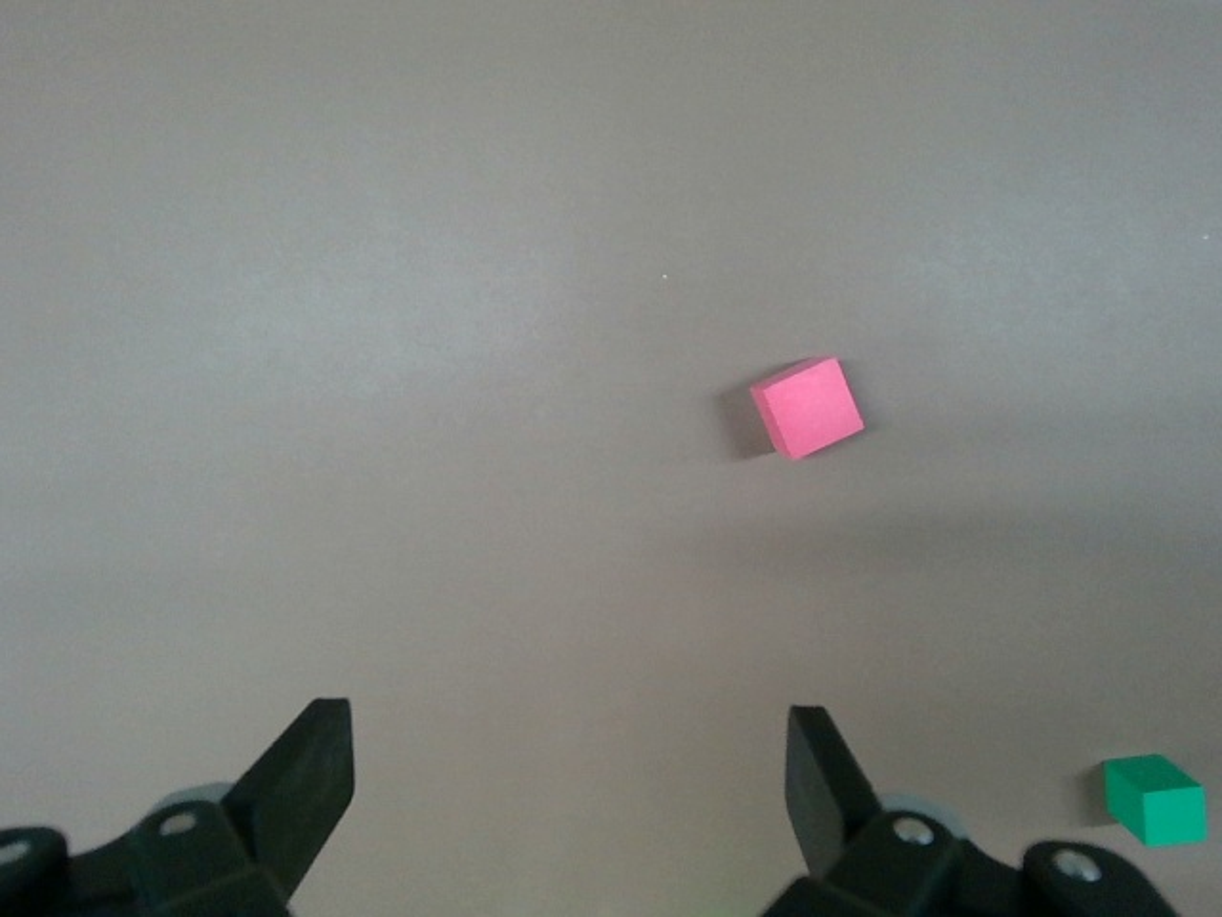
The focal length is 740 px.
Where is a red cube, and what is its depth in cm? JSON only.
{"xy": [806, 405], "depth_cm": 55.3}
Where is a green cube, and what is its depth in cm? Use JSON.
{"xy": [1154, 799], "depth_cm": 60.1}
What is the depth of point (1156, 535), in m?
0.621
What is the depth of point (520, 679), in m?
0.649
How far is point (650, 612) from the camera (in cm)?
63.9
